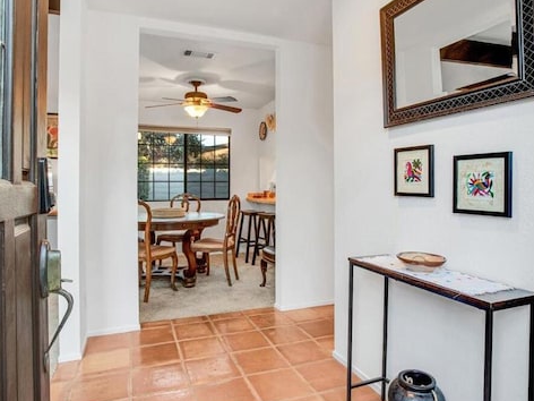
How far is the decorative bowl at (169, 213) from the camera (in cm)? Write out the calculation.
Opposite edges: (151, 212), (186, 212)
Real span ≈ 38.1 cm
Span in pixels = 186 - 151 = 35 px
Focal length ≈ 380 px
Depth = focal length * real span / span in pixels = 380 * 38.1 / 35 = 413.7 cm
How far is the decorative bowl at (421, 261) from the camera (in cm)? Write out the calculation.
Opposite edges: (396, 257), (446, 260)
Real span ≈ 21.2 cm
Span in pixels = sqrt((446 - 396)^2 + (260 - 257)^2) = 50 px
Depth = focal length * real span / span in pixels = 380 * 21.2 / 50 = 161.1 cm
